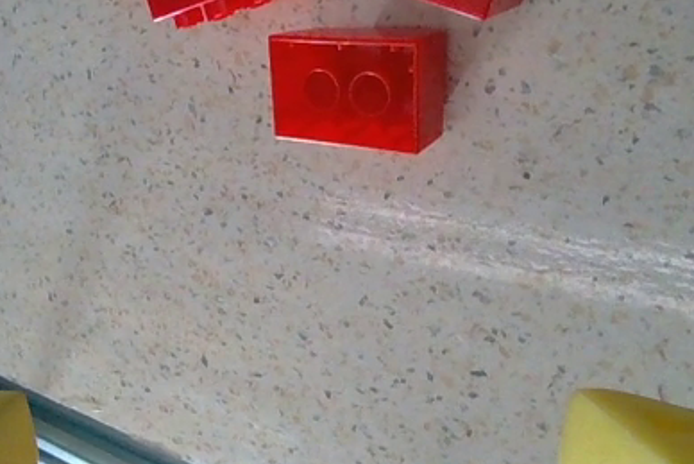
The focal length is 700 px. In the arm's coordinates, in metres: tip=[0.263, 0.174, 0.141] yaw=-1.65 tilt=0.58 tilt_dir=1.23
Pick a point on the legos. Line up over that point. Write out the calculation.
Legos: at (356, 88)
Where the gripper would land: (543, 160)
Error right in the image ≈ -0.049 m
Error up in the image ≈ 0.020 m
Image right, in the arm's axes = (cos(yaw), sin(yaw)) = (cos(-1.65), sin(-1.65)) = (-0.079, -0.997)
Image up, in the arm's axes = (-sin(yaw), cos(yaw)) = (0.997, -0.079)
Move = error right × image right + error up × image up = -0.049 × (-0.079, -0.997) + 0.020 × (0.997, -0.079) = (0.024, 0.047) m
Target = tip + move = (0.263, 0.174) + (0.024, 0.047) = (0.287, 0.221) m
Length of the move = √(0.024² + 0.047²) = 0.053 m
Already lined up (within 0.02 m)? 0.053 ≥ 0.02, so no
